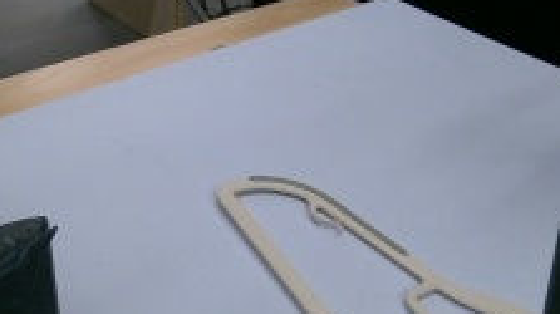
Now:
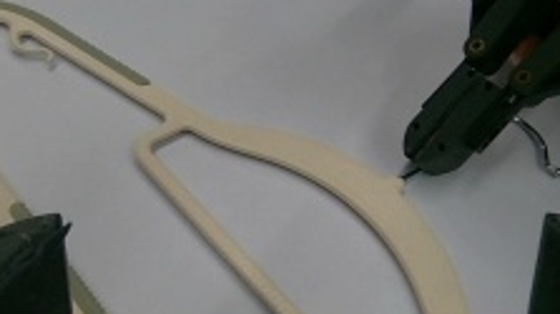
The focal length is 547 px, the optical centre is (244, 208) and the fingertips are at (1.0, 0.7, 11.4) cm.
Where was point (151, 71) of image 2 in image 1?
[406, 245]
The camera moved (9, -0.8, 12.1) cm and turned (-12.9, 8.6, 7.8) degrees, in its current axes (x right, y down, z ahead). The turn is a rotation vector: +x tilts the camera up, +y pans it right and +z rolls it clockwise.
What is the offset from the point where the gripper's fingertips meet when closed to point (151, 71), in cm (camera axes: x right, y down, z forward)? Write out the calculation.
In image 1: (406, 245)
Lens distortion: small
Without the rotation = (406, 245) rotated by (12.9, -8.6, -7.8) degrees = (317, 105)
Disparity in x = 317 - 151 = 166 px
Pixels from centre = 317 - 244 = 73 px
Depth = (focal length * move right - pixels from centre * move ahead) / disparity = (547 * 9 - 73 * 12.1) / 166 = (4923 - 883.3) / 166 = 4039.7 / 166 = 24.3 cm
Right of the camera = (x - centre x) * depth / focal length = (151 - 244) * 24.3 / 547 = -4.1 cm
Down from the camera = (y - centre y) * depth / focal length = (71 - 208) * 24.3 / 547 = -6.1 cm
From the fingertips = (right, down, depth) - fingertips = (-4.1, -6.1, 24.3) - (1.0, 0.7, 11.4) = (-5.1, -6.8, 12.9) cm
Between the fingers? no
